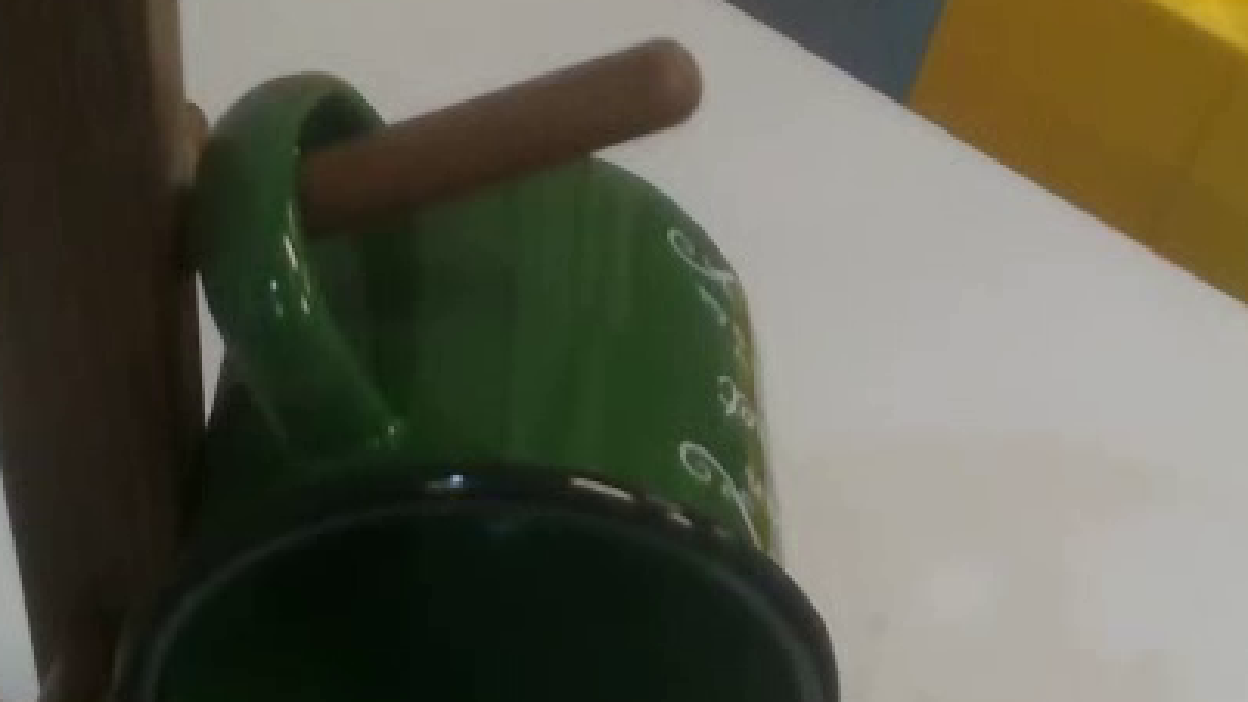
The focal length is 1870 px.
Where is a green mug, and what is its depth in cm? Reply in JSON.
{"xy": [485, 638], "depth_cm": 29.2}
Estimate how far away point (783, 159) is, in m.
0.646
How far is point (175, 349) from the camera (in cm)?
22.4
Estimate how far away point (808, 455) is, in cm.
57.2
